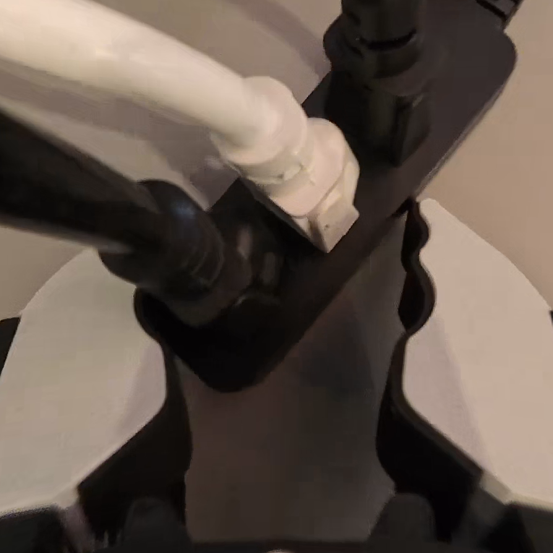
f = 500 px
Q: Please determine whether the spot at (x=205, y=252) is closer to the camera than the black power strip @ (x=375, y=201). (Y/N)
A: Y
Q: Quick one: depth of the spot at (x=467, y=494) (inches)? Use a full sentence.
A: The spot at (x=467, y=494) appears at a camera distance of 2.6 in.
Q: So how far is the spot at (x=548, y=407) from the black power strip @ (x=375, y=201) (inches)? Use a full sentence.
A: The real-world distance between the spot at (x=548, y=407) and the black power strip @ (x=375, y=201) is approximately 2.5 in.
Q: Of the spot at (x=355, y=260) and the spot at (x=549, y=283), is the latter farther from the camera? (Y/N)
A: Y
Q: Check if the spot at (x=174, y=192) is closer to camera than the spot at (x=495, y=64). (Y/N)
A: Y
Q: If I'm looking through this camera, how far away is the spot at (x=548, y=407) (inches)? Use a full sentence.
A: Relative to the camera, the spot at (x=548, y=407) sits at a depth of 2.9 in.
